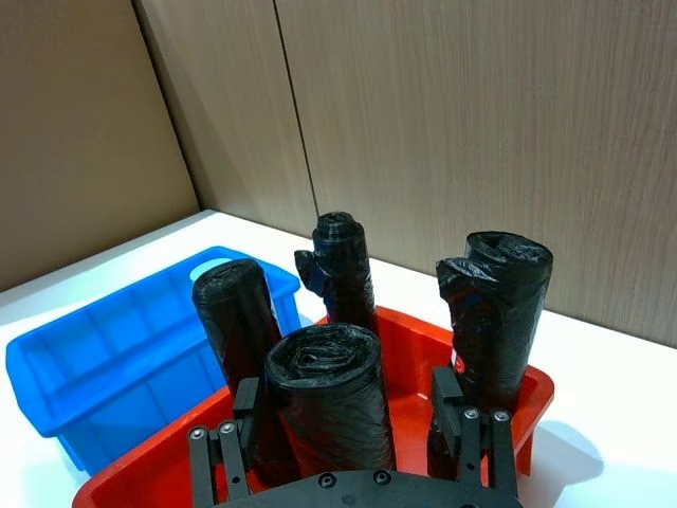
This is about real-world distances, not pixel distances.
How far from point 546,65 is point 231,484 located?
366mm

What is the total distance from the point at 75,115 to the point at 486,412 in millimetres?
812

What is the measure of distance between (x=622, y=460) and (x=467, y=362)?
0.14 metres

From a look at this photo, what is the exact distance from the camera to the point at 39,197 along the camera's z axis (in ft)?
2.37

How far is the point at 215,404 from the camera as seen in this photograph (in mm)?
283

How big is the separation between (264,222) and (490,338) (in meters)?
0.60

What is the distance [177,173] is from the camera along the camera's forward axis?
0.89 m

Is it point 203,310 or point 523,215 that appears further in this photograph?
point 523,215

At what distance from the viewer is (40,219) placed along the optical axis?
73.1 cm

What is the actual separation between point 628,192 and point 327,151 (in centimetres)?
35.5

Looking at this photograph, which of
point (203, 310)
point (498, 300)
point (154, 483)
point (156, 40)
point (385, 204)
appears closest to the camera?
point (498, 300)

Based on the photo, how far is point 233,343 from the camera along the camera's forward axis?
0.24 m

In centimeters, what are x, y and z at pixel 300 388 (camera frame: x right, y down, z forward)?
(-1.3, 4.9, 15.3)

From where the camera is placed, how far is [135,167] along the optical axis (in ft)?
2.70

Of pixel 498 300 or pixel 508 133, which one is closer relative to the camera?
pixel 498 300

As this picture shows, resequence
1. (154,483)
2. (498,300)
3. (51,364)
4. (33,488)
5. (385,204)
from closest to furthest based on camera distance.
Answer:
(498,300) → (154,483) → (33,488) → (51,364) → (385,204)

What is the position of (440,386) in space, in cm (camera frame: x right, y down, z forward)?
(3.7, 4.7, 14.9)

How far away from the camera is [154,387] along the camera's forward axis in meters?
0.34

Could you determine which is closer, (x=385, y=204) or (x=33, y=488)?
(x=33, y=488)

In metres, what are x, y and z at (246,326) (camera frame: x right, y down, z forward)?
(-0.051, 0.041, 0.238)

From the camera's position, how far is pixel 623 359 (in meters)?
0.35

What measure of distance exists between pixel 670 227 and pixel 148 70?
2.814 ft

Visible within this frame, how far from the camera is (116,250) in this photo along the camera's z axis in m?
0.80
